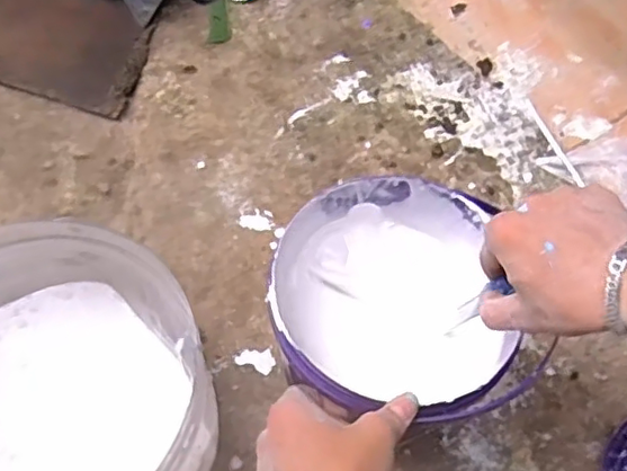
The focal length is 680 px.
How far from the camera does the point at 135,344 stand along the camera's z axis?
608 millimetres

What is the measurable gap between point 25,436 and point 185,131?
36.8cm

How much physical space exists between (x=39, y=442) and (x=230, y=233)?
10.59 inches

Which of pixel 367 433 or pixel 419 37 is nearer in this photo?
pixel 367 433

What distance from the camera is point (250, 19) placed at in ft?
2.910

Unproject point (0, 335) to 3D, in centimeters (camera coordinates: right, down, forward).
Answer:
(-27.1, 8.6, 60.2)

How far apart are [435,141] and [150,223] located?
1.102 feet

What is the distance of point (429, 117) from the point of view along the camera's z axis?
81.4cm

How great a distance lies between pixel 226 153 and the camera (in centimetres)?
76.5

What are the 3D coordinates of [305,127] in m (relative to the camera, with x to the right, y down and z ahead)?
(-0.009, -0.126, 0.796)

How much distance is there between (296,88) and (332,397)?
46.5cm

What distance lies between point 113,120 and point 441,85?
39.9 cm

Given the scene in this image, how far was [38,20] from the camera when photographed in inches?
33.33

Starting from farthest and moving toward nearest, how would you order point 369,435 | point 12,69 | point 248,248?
point 12,69 → point 248,248 → point 369,435

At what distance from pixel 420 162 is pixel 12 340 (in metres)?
0.446

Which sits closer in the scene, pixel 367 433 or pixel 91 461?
pixel 367 433

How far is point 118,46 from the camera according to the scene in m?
0.835

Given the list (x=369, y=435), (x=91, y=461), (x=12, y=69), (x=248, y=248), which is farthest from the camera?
(x=12, y=69)

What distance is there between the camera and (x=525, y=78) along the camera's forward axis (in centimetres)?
85.1

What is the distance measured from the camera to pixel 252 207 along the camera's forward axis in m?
0.735

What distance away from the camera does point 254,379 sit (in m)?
0.648

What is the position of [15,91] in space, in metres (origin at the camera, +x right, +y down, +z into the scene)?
(-0.349, -0.168, 0.806)

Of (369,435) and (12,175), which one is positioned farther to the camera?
(12,175)
